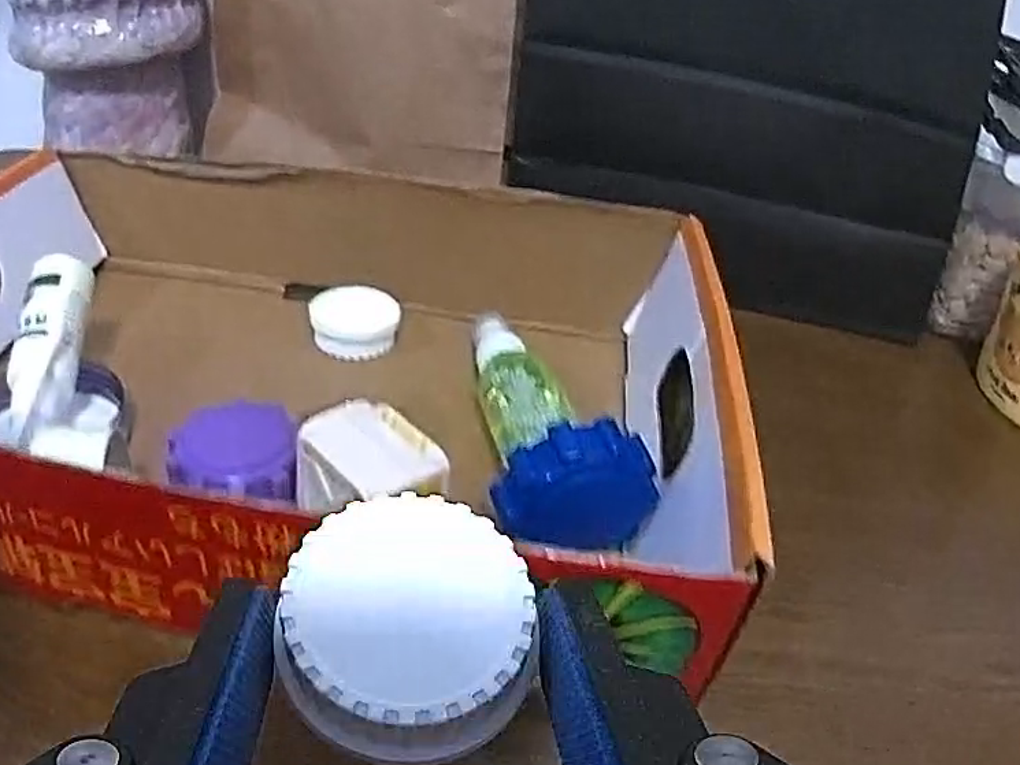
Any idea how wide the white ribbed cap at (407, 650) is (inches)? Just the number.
1.4
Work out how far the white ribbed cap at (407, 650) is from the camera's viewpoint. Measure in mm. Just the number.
110
